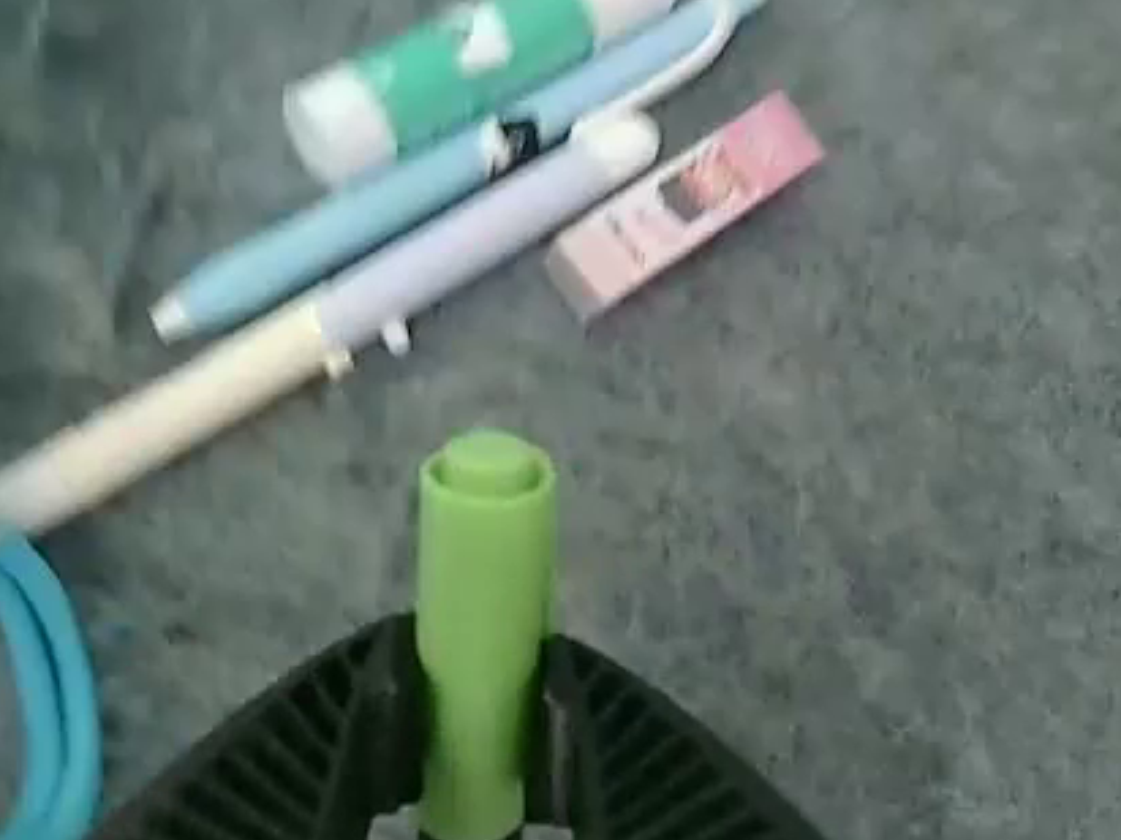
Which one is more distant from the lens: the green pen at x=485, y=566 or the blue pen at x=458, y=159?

The blue pen

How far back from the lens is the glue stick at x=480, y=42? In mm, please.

~229 mm

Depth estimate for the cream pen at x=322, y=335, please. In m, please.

~0.217 m

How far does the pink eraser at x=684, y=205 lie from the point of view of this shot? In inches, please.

~9.3 in

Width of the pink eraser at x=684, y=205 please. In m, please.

~0.017 m

